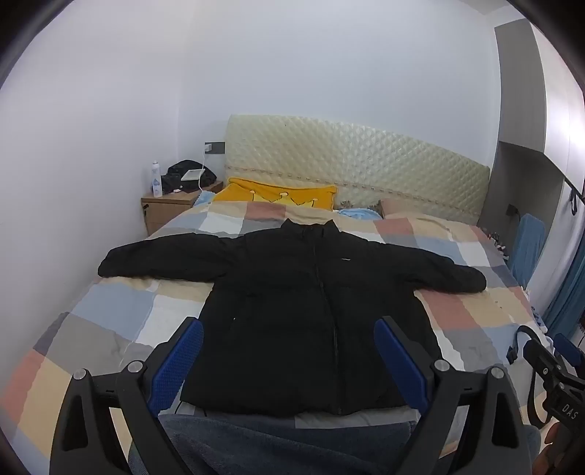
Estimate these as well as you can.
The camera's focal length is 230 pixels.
[INFO] the white bottle located at (156,181) depth (from camera) (millimeters): 1116
[INFO] the checked quilt located at (121,303) depth (from camera) (millimeters): 475
[INFO] the point at (387,282) depth (from camera) (millimeters): 608
[INFO] the point at (197,152) depth (from camera) (millimeters): 1404
[INFO] the point at (402,125) depth (from camera) (millimeters): 1074
[INFO] the point at (289,127) depth (from camera) (millimeters): 1140
